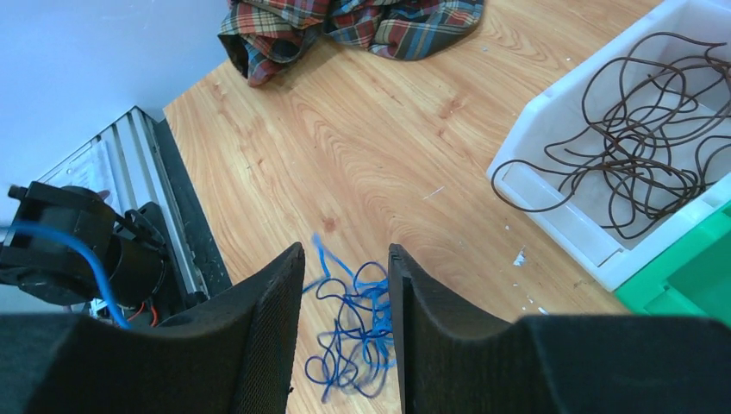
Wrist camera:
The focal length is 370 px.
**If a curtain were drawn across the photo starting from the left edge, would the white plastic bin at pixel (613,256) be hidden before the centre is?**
No.

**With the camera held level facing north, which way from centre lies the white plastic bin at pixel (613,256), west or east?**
East.

